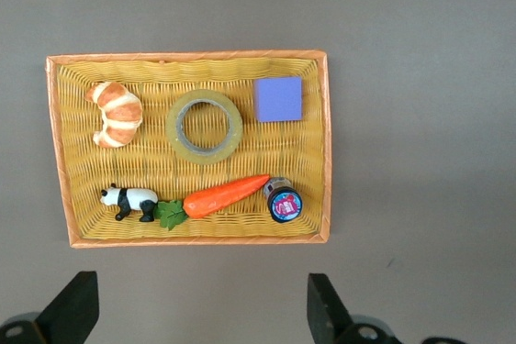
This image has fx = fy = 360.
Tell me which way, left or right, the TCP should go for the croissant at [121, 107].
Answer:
Left!
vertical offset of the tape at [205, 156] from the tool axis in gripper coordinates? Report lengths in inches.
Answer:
The TCP, moving up or down in gripper coordinates to center on the tape at [205, 156], needs to go 1.4 in up.
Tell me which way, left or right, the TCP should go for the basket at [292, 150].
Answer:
Right!
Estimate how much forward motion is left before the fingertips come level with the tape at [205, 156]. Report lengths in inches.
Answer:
Estimated 14.5 in.
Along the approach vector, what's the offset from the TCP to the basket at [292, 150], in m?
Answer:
Looks like 0.416 m.
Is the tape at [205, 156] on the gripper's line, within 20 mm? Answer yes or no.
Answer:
No
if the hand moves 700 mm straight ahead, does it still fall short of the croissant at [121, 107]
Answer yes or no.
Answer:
No
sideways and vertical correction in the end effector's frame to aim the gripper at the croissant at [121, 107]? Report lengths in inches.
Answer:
The gripper should go 5.5 in left and 4.2 in up.
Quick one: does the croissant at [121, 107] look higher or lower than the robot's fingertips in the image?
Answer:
In the image, the croissant at [121, 107] appears higher than the robot's fingertips.
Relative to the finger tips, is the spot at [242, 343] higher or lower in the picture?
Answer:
The spot at [242, 343] is lower in the picture.
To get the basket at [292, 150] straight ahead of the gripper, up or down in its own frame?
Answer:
In the gripper frame, the vertical direction toward the basket at [292, 150] is up.
